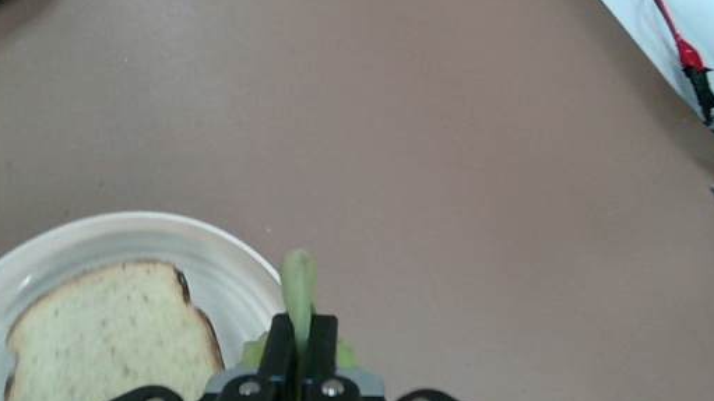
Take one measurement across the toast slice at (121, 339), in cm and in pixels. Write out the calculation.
Real size ≈ 9.4 cm
Opposite edges: (14, 365), (205, 319)
Size in pixels = √((205 - 14)² + (365 - 319)²) = 196 px
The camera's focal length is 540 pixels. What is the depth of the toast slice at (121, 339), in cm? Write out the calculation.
Depth = focal length · real size / size in pixels = 540 · 9.4 / 196 = 25.9 cm
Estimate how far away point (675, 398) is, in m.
0.311
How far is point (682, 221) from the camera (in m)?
0.364
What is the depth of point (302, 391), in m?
0.130
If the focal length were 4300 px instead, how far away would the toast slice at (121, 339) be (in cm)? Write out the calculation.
Depth = focal length · real size / size in pixels = 4300 · 9.4 / 196 = 206.2 cm
